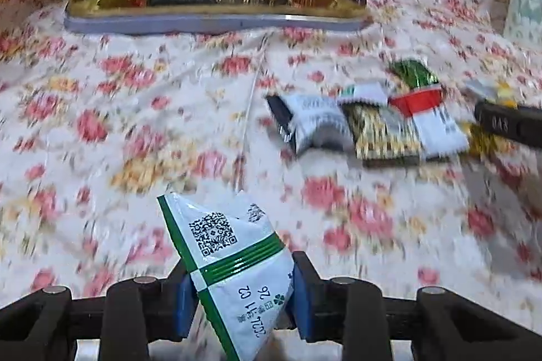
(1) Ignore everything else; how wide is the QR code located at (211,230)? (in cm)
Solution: 1.2 cm.
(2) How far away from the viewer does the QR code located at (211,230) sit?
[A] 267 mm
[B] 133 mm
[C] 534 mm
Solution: [B]
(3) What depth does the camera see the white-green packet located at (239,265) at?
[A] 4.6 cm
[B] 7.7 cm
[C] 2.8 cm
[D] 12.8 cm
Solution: [D]
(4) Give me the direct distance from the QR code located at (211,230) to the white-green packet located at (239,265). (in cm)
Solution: 1.5 cm.
